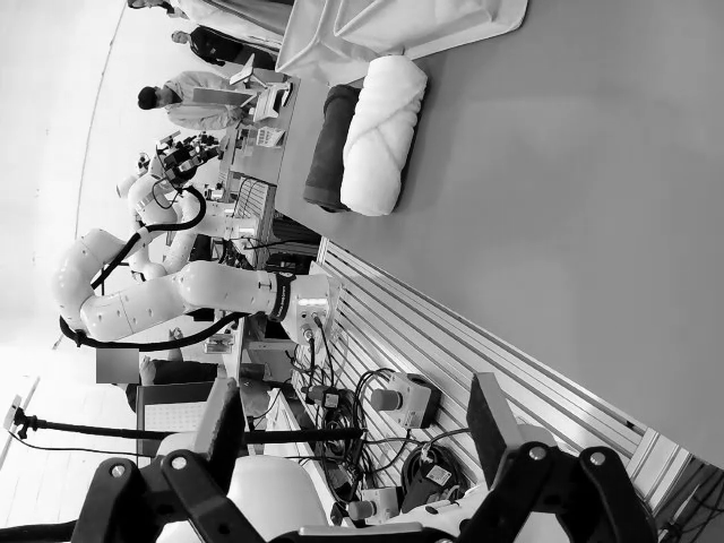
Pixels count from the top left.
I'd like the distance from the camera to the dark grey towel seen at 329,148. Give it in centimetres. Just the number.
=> 64.9
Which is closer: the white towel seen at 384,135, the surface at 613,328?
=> surface at 613,328
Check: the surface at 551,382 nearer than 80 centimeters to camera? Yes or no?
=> Yes
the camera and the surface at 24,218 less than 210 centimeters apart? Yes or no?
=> No
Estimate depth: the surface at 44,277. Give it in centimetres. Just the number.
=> 441.4
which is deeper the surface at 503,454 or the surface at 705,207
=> surface at 705,207
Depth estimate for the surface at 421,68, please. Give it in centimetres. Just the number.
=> 53.7
